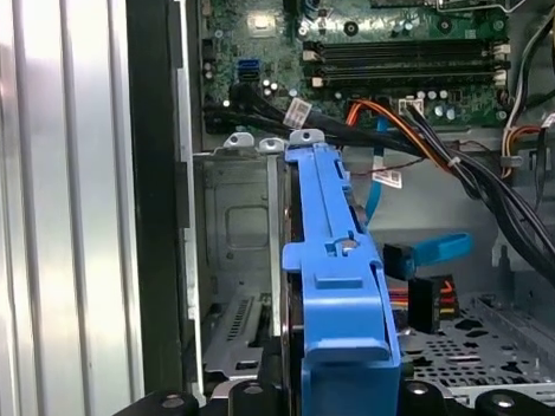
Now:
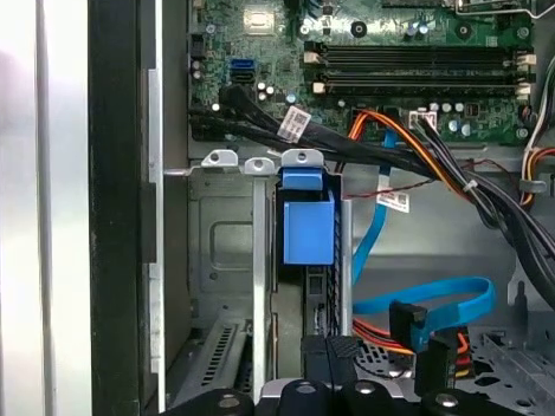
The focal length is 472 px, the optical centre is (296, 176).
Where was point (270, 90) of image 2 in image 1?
[274, 86]
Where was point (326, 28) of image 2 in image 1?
[321, 29]
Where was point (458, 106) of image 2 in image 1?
[442, 94]
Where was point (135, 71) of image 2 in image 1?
[166, 70]
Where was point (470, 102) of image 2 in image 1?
[453, 89]
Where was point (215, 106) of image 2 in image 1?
[226, 103]
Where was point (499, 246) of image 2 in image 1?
[484, 217]
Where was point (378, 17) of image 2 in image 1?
[367, 17]
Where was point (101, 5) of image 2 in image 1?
[136, 18]
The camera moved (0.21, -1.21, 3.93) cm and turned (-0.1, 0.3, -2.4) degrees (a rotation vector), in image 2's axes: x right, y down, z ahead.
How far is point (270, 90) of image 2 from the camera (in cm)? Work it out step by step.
Same point in image 1: (274, 86)
Lens distortion: small
Without the rotation = (274, 86) rotated by (0.1, -0.3, 2.4) degrees = (275, 84)
Disparity in y = 84 − 90 = -6 px, too small to triangulate
Depth by eye ≈ 32.3 cm
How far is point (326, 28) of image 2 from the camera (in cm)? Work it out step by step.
Same point in image 1: (321, 29)
Lens distortion: small
Without the rotation = (321, 29) rotated by (0.1, -0.3, 2.4) degrees = (325, 29)
Disparity in x = 325 − 326 = -1 px, too small to triangulate
Depth by eye ≈ 33.2 cm
